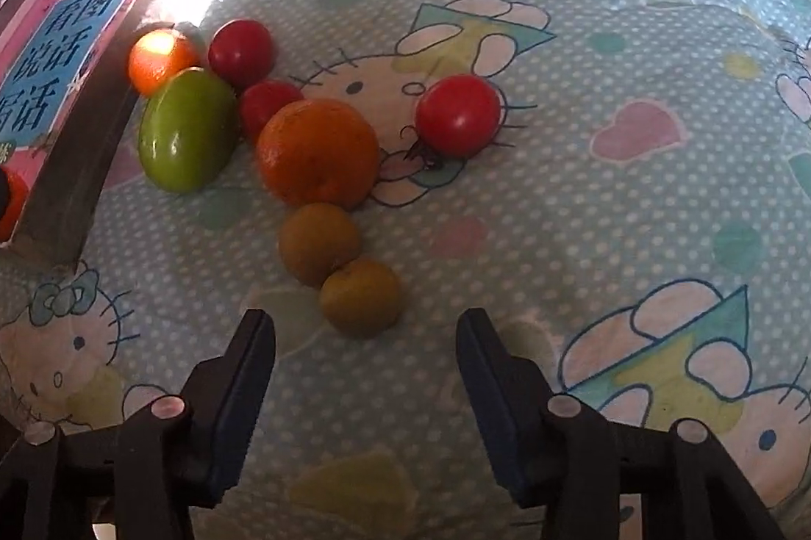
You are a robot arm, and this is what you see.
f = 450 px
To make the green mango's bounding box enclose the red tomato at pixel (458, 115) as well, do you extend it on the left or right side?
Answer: right
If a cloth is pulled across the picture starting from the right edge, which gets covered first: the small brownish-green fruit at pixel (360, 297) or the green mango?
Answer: the small brownish-green fruit
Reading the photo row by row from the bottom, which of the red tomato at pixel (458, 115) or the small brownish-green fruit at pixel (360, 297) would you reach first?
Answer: the small brownish-green fruit
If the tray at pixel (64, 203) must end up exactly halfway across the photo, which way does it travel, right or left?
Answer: right
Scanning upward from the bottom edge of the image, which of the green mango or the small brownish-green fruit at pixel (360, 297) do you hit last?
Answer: the green mango
